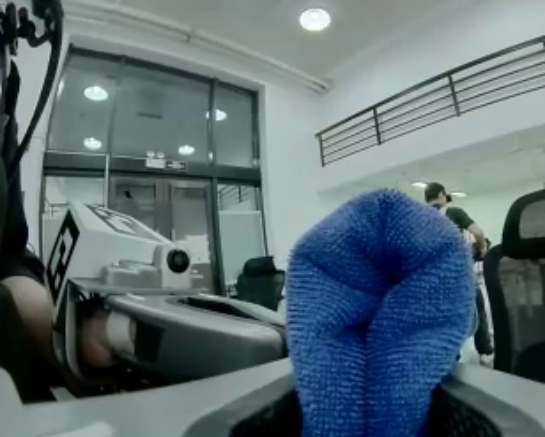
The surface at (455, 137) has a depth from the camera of 3.20 m.
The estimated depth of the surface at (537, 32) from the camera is 2.03 m.
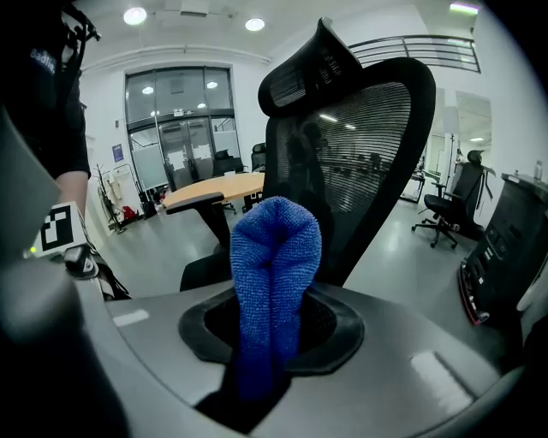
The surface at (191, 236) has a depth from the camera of 1.78 m.
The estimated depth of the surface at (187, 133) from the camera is 3.23 m.
